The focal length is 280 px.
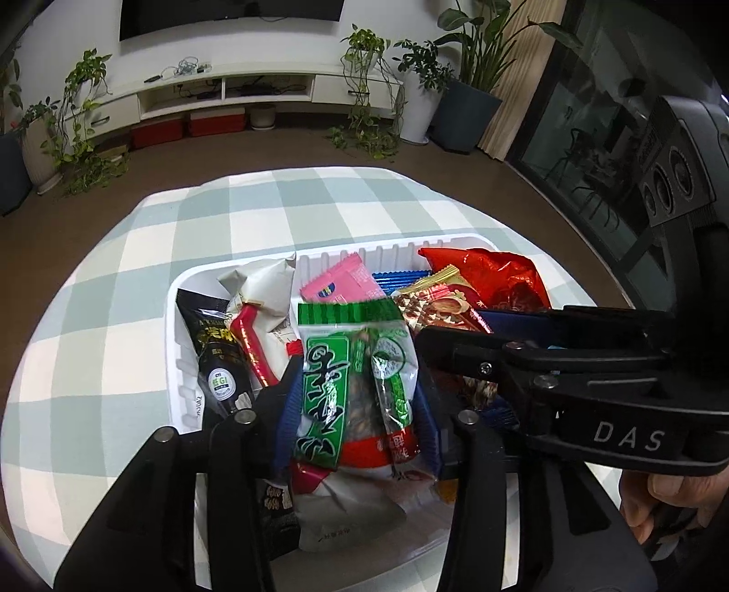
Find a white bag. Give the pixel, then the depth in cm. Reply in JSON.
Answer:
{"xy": [269, 287], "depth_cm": 14.0}

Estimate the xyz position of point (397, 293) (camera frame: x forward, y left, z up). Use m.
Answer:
(0.176, -0.026, -0.001)

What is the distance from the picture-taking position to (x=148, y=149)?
1163 mm

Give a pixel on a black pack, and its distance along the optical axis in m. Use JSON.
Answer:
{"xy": [219, 355], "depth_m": 0.125}

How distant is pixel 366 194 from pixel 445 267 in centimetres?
16.3

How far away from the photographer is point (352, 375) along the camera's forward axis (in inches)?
4.19

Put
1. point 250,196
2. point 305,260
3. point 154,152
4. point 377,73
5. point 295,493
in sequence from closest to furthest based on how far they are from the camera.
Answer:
point 295,493 → point 305,260 → point 250,196 → point 154,152 → point 377,73

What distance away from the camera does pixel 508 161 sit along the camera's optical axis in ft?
6.954

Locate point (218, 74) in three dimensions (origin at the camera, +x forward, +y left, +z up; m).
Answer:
(1.004, 0.718, 1.138)

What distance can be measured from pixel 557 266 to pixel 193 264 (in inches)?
17.08

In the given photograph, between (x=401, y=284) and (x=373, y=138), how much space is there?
1548 mm

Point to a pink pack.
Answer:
[342, 283]

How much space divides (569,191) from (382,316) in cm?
279.4

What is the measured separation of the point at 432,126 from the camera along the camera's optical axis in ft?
5.950

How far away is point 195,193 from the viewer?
266 millimetres

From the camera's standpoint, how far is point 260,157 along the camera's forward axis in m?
1.223

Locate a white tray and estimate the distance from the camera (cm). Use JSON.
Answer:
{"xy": [176, 360], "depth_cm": 12.9}

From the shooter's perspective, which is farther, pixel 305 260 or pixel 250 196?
pixel 250 196

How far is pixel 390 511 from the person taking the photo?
0.097m

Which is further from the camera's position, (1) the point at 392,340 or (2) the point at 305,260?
(2) the point at 305,260

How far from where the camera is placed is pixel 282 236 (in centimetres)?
24.3
